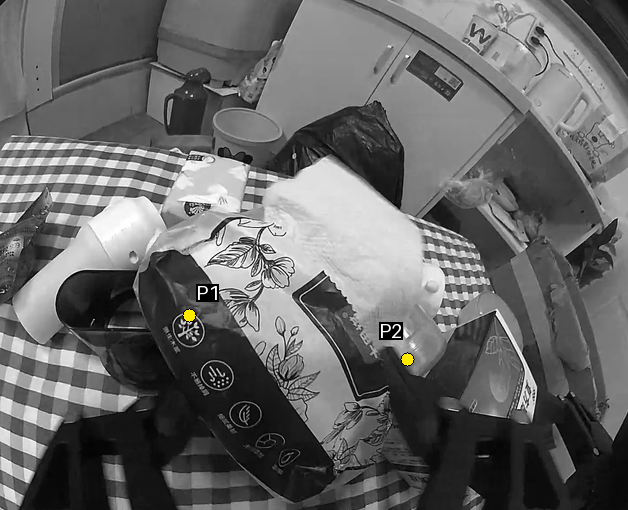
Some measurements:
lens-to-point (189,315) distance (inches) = 2.7
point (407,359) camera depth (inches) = 4.4
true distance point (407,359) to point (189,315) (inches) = 3.7
